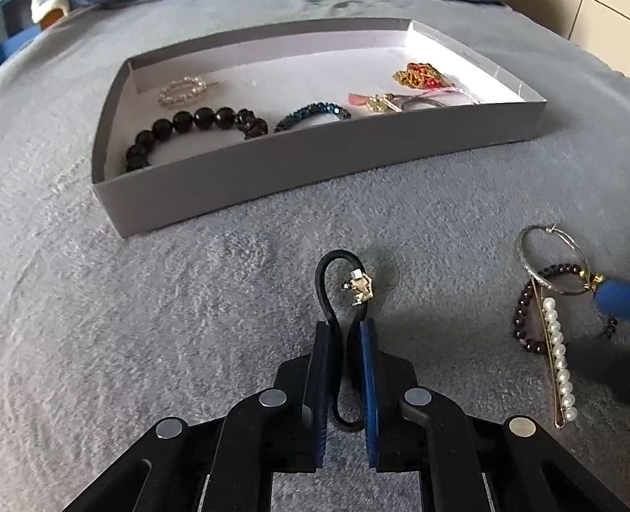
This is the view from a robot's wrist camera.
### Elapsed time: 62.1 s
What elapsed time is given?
The elapsed time given is 62.1 s.

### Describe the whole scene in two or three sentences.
A black gripper holds a black elastic loop with a small gold-colored ornament over a soft grey surface. Behind it is a shallow grey box with a white interior holding several bracelets and other small accessories. More jewelry, including a dark beaded bracelet and a piece with a row of white pearls, lies to the right.

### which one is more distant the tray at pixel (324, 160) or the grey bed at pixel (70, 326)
The tray.

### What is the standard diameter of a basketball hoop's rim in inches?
A standard basketball rim is 18 inches in diameter.

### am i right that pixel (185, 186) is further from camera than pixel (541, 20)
No.

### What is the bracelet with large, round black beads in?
It is in the shallow grey box with the white interior.

